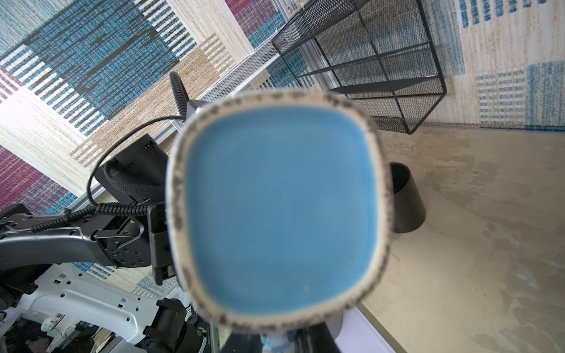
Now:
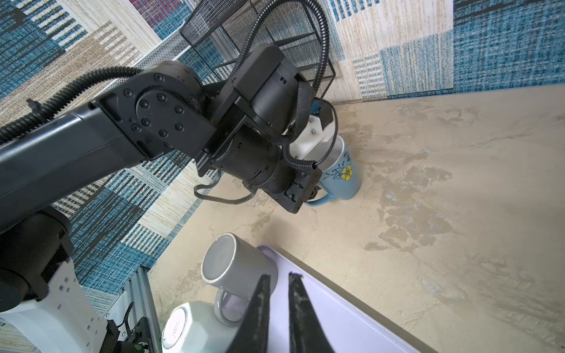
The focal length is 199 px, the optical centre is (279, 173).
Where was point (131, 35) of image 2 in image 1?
[229, 45]
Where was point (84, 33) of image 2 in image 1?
[194, 45]
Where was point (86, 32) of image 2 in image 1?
[195, 44]
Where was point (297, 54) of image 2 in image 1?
[395, 65]
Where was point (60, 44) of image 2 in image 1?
[176, 55]
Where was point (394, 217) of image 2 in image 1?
[530, 312]
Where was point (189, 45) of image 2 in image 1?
[277, 53]
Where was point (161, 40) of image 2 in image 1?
[254, 48]
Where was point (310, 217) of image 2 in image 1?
[390, 264]
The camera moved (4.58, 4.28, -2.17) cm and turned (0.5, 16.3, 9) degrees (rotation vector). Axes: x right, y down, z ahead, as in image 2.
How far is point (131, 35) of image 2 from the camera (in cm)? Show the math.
Same point in image 1: (229, 45)
Lens distortion: small, but non-square pixels can throw off triangulation
Estimated depth ≈ 57.2 cm
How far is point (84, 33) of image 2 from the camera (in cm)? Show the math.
Same point in image 1: (194, 45)
Lens distortion: small, but non-square pixels can throw off triangulation
Estimated depth ≈ 51.4 cm
